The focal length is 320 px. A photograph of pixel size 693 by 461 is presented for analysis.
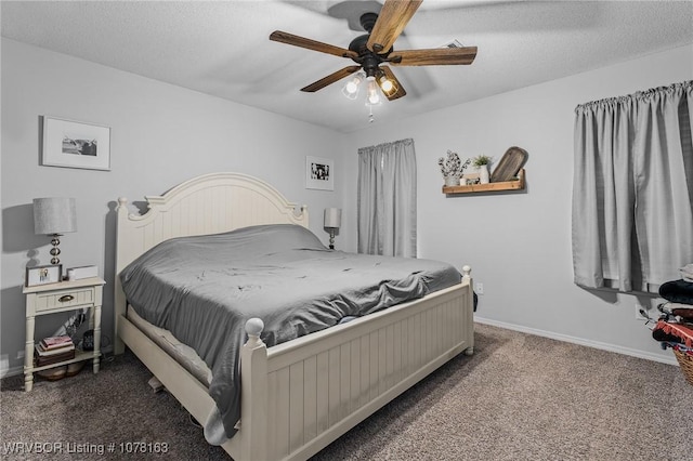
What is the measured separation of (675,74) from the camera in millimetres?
2406

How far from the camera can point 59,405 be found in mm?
1873

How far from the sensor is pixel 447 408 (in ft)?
6.08

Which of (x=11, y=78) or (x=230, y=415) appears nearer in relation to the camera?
(x=230, y=415)

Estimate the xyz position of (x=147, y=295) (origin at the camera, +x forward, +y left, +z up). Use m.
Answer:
(2.14, 1.31, -0.43)

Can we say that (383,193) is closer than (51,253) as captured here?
No

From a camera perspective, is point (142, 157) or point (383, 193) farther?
point (383, 193)

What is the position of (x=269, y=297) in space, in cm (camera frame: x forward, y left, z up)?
(149, 36, -31)

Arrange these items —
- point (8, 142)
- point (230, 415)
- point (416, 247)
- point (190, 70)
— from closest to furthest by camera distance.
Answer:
1. point (230, 415)
2. point (8, 142)
3. point (190, 70)
4. point (416, 247)

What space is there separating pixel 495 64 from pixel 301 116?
221 centimetres

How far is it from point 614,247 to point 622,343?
0.79m

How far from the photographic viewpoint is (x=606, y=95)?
2.69 m

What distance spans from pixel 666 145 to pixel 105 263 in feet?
14.6

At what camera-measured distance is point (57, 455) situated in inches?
58.3

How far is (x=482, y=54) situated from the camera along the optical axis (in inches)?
98.2

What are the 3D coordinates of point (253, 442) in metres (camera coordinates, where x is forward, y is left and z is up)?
(1.19, 0.34, -0.78)

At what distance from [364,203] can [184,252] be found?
2.47m

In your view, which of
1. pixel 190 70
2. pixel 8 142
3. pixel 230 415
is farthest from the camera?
pixel 190 70

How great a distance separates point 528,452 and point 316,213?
3390mm

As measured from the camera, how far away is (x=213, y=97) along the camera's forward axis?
333cm

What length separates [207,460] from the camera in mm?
1433

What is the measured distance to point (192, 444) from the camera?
5.05ft

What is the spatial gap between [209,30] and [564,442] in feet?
10.4
